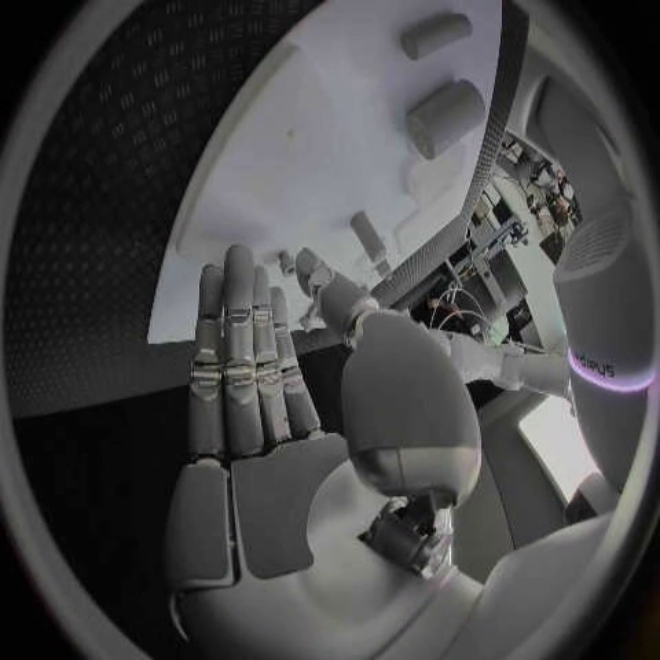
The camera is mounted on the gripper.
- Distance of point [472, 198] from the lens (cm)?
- 28.6cm
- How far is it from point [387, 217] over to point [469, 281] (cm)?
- 129.8cm
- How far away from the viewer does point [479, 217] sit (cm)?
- 100.3cm
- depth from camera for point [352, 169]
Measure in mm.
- 118mm
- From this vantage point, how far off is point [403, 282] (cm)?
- 55.0cm
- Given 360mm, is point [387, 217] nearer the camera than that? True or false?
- true
